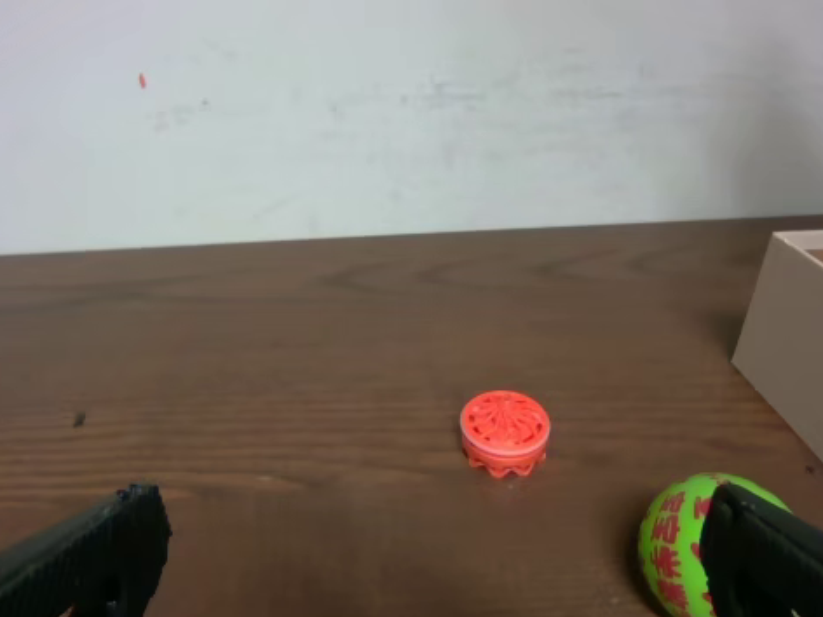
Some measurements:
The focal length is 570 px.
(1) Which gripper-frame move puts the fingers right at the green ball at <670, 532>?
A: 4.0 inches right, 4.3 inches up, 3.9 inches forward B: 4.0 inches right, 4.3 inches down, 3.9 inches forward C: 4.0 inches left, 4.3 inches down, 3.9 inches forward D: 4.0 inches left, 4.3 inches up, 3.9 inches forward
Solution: B
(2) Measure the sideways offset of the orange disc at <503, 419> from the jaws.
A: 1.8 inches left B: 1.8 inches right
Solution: B
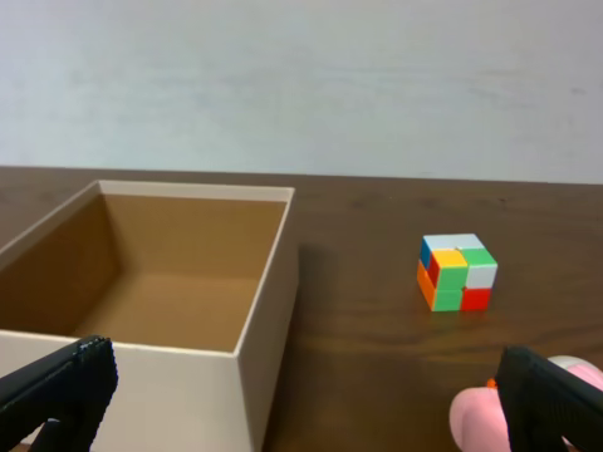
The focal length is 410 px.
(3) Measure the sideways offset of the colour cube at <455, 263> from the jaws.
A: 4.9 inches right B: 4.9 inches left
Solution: A
